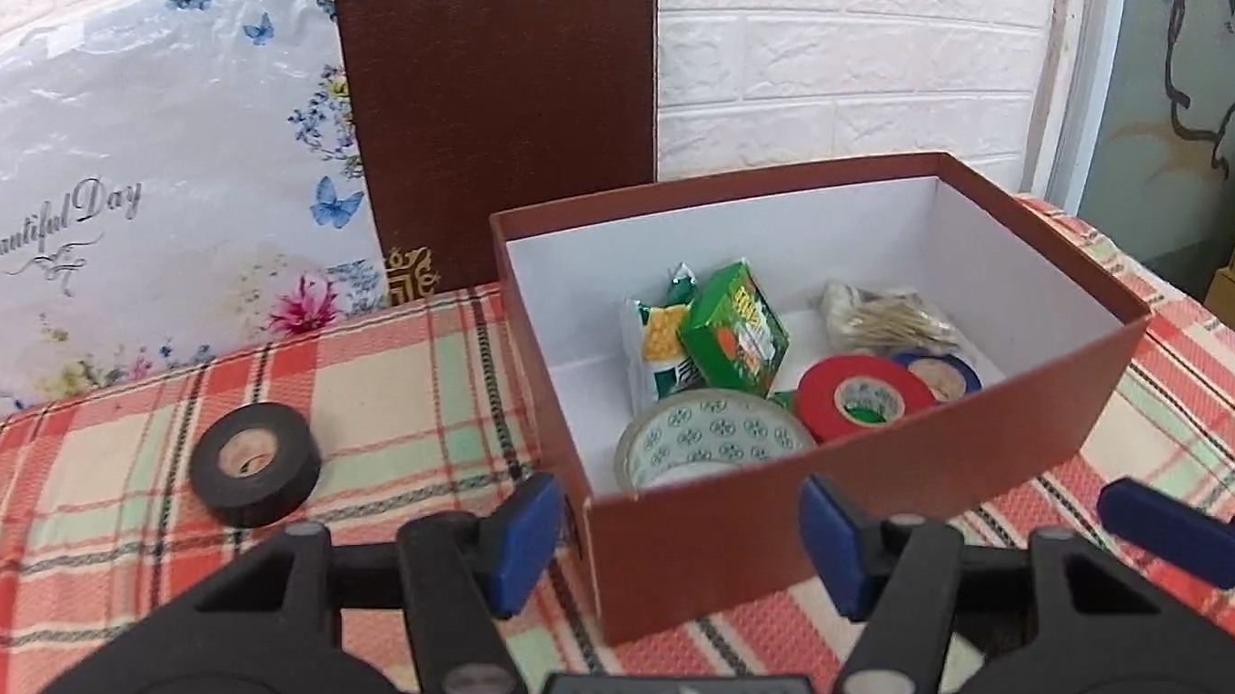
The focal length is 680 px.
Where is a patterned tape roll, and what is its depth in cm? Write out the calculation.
Pixel: (714, 441)
Edge pixels: (614, 453), (790, 411)
Span in the image = √((790 - 614)² + (453 - 411)²) = 181 px
Real span ≈ 7.7 cm
Depth = focal length · real span / span in the image = 680 · 7.7 / 181 = 28.9 cm
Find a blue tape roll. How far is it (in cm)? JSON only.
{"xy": [943, 373], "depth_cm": 34.5}
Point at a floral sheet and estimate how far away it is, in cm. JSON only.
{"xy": [141, 236], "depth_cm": 32.1}
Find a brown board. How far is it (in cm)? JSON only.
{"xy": [505, 101], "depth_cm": 39.3}
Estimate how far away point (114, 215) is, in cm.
30.6
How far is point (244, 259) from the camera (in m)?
0.36
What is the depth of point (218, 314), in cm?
37.1
